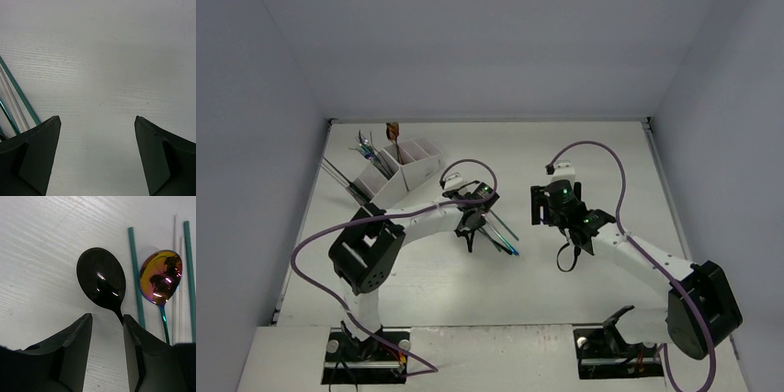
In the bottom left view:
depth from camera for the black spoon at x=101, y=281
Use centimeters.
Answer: 13.7
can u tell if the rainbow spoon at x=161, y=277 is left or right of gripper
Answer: right
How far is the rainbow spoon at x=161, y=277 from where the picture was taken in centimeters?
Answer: 13.1
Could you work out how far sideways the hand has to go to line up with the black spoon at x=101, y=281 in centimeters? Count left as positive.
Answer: +0.4
